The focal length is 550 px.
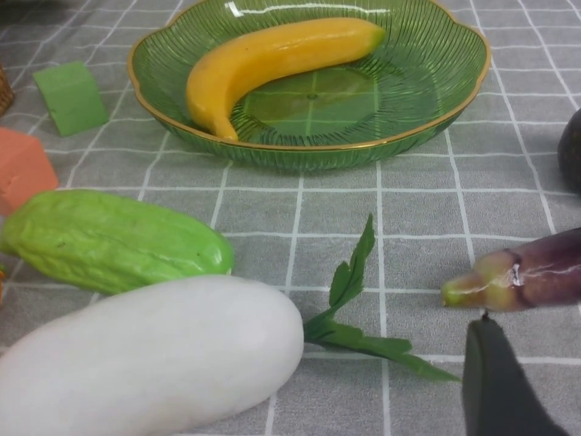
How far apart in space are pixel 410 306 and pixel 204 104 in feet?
0.656

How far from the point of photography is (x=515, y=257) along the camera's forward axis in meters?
0.247

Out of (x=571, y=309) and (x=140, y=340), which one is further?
(x=571, y=309)

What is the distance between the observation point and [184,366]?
0.200m

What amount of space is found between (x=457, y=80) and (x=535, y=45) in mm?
127

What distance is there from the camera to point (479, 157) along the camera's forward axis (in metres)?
0.353

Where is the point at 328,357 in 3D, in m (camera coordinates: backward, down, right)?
(-0.249, 0.064, 0.017)

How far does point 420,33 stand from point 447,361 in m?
0.302

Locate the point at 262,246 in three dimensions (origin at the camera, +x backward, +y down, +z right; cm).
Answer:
(-30.7, 1.6, -1.6)

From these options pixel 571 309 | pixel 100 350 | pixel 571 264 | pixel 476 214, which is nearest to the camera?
pixel 100 350

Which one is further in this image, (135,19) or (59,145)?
(135,19)

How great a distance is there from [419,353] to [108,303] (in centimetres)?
13.5

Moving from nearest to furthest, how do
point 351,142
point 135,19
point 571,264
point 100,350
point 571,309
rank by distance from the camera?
1. point 100,350
2. point 571,264
3. point 571,309
4. point 351,142
5. point 135,19

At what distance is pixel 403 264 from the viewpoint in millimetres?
288

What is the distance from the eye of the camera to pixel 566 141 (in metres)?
0.311

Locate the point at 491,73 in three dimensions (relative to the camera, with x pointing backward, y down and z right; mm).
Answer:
(-437, -117, 162)

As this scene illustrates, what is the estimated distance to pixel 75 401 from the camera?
0.197 m

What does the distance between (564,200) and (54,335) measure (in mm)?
276

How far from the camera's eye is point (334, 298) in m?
0.260

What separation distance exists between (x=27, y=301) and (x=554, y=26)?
479 millimetres

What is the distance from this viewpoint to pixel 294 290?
0.922 ft

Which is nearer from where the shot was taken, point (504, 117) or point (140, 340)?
point (140, 340)

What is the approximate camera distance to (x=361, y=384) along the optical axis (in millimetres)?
238
